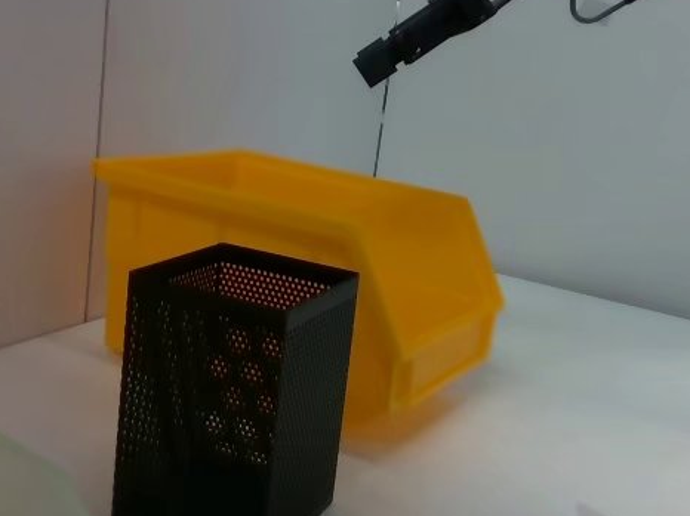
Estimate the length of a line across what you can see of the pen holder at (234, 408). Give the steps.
Actual size ≈ 9.6 cm
Edges: (120, 394), (342, 419)
Apparent size = √((342 − 120)² + (419 − 394)²) = 223 px
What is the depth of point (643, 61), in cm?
83.0
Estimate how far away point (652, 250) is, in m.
0.844
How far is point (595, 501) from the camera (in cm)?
45.0
